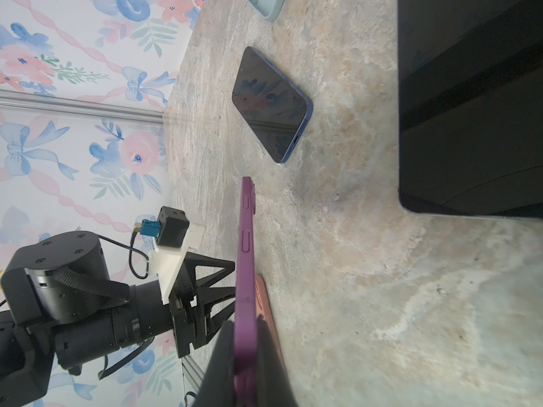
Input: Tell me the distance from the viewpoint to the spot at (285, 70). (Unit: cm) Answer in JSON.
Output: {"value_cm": 25.5}
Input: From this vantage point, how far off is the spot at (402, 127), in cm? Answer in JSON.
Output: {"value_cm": 16.0}
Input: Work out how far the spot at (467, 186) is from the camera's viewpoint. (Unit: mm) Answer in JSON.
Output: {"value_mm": 136}
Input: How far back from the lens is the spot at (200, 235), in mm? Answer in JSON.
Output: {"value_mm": 237}
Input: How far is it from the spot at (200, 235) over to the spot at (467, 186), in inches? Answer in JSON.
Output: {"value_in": 8.3}
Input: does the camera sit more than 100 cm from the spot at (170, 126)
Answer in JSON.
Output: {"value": false}
